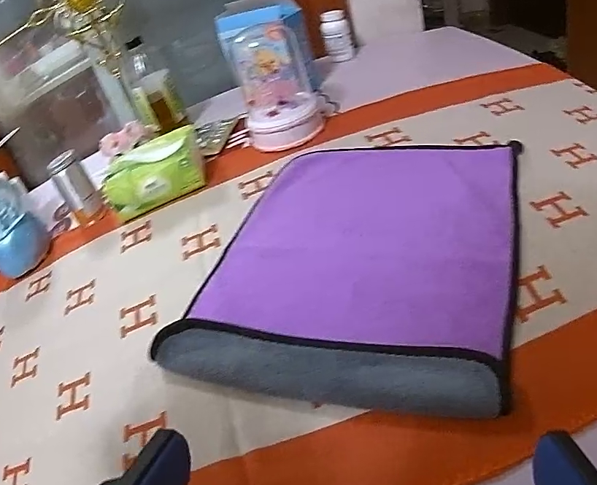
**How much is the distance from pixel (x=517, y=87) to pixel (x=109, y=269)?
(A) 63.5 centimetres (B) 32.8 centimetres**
(A)

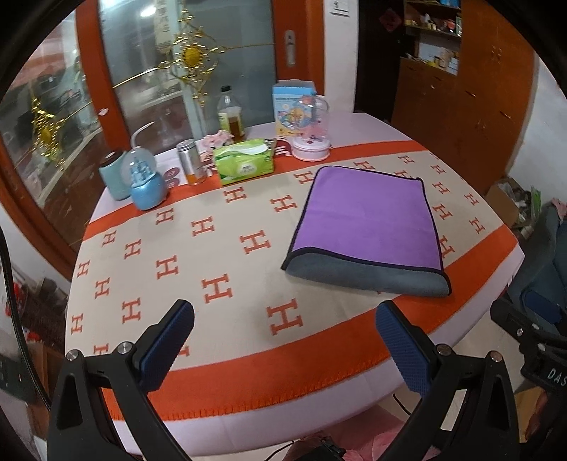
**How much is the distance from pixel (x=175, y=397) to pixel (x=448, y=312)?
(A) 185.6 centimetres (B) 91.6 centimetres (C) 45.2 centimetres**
(C)

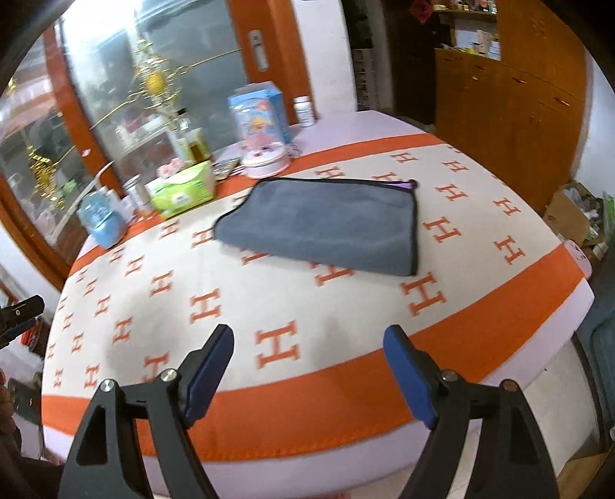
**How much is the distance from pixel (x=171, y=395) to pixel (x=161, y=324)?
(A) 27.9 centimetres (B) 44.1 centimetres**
(A)

